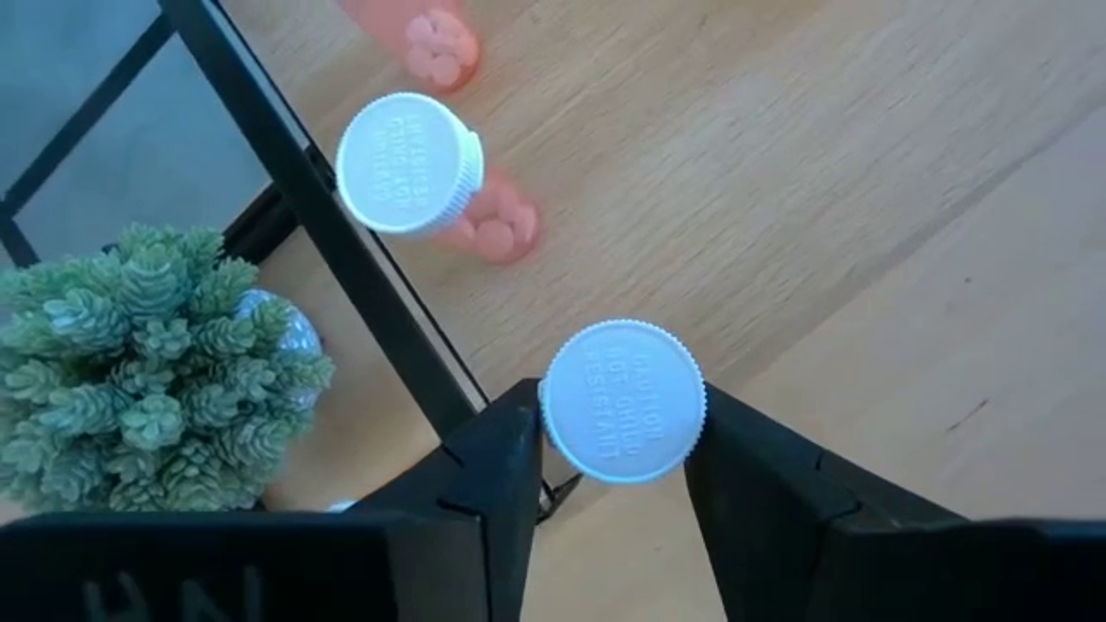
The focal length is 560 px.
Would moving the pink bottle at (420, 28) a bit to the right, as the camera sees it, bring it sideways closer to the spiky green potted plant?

no

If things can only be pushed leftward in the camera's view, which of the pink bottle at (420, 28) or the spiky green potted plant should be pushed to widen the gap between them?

the spiky green potted plant

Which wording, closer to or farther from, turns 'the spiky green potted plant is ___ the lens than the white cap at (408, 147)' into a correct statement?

farther from

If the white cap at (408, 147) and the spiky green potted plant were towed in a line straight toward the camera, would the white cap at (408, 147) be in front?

yes

